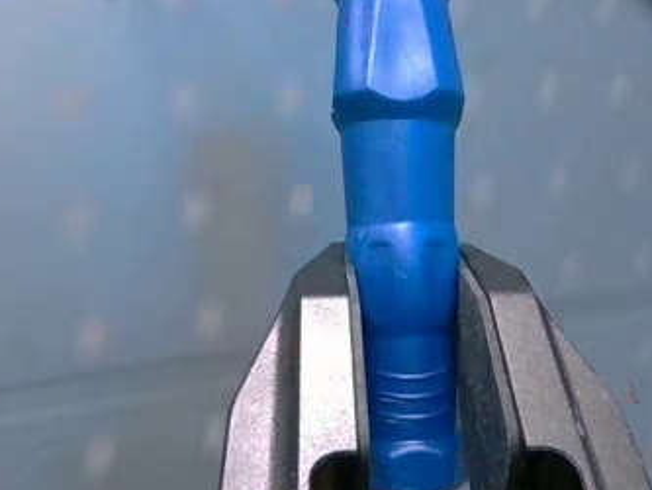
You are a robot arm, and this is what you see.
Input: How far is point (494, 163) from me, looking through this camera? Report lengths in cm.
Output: The distance between the lens and point (494, 163) is 20.5 centimetres.
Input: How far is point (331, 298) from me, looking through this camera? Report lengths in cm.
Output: The distance between the lens and point (331, 298) is 15.8 centimetres.
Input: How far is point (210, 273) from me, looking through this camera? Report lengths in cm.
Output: The distance between the lens and point (210, 273) is 17.5 centimetres.
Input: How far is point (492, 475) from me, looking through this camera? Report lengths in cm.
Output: The distance between the lens and point (492, 475) is 13.3 centimetres.
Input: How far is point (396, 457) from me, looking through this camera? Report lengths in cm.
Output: The distance between the lens and point (396, 457) is 16.4 centimetres.
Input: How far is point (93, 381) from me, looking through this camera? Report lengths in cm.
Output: The distance between the lens and point (93, 381) is 16.6 centimetres.
